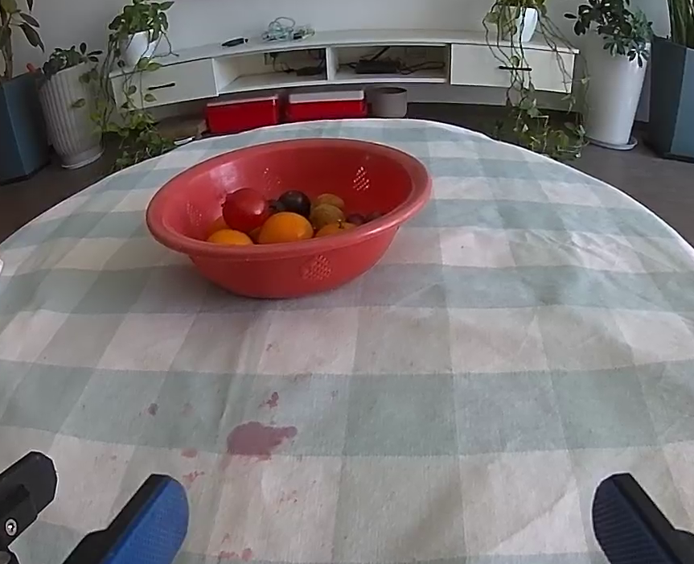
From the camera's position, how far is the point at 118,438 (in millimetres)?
229

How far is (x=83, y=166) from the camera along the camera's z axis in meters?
2.140

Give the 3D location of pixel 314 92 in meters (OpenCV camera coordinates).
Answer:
(-0.154, -0.851, 2.099)

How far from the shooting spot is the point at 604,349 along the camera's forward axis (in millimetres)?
254

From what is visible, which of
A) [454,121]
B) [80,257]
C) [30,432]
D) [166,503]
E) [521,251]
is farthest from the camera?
[454,121]

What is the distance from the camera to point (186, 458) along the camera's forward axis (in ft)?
0.713

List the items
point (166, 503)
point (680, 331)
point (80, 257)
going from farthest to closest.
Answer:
point (80, 257) → point (680, 331) → point (166, 503)

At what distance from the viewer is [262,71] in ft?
7.151

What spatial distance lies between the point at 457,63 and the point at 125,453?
1.957 m

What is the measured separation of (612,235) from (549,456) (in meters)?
0.239

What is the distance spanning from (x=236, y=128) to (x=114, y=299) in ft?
6.651

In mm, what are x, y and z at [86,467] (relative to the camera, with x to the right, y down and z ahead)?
(-136, 90, 213)

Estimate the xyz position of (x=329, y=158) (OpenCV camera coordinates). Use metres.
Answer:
(-0.016, -0.104, 0.405)

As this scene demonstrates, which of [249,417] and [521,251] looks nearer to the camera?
[249,417]

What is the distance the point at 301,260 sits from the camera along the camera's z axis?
0.271 m

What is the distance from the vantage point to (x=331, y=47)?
1.918 meters

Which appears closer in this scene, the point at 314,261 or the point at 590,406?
the point at 590,406

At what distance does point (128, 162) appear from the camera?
194.4cm

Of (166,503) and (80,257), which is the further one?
(80,257)

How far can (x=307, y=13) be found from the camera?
6.739 feet

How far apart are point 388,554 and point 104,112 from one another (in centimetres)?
236.1

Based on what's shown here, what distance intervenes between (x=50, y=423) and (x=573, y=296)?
0.334m

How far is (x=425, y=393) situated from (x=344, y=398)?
4.1 centimetres
